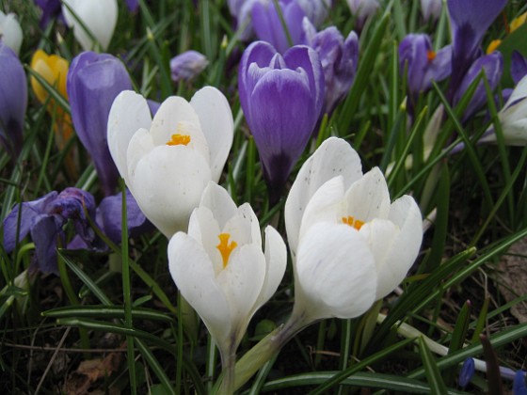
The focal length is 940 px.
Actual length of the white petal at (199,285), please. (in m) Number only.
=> 0.033
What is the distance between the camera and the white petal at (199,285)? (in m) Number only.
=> 0.261
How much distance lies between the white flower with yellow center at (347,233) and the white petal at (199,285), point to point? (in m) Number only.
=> 0.043
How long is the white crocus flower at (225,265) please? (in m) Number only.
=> 0.049
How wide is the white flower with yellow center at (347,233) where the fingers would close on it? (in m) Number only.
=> 0.038
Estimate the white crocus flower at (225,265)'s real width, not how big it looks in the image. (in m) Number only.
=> 0.033
